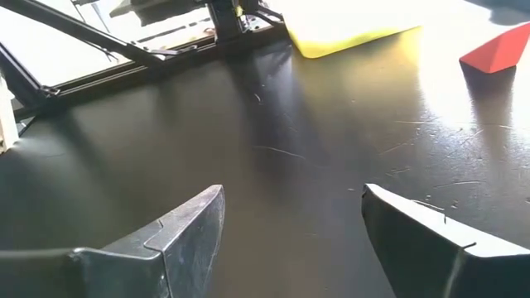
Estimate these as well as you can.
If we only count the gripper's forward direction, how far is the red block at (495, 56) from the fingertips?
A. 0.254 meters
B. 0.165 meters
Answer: B. 0.165 meters
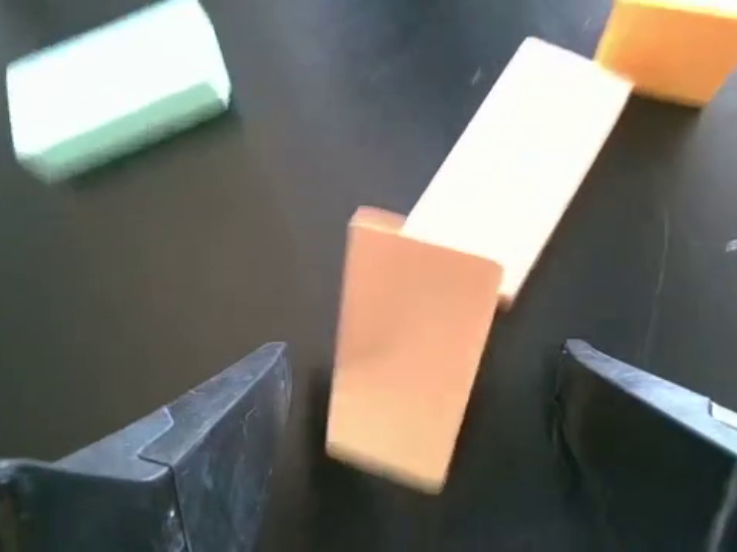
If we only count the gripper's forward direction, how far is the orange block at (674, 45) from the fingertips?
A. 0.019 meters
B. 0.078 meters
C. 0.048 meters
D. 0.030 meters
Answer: D. 0.030 meters
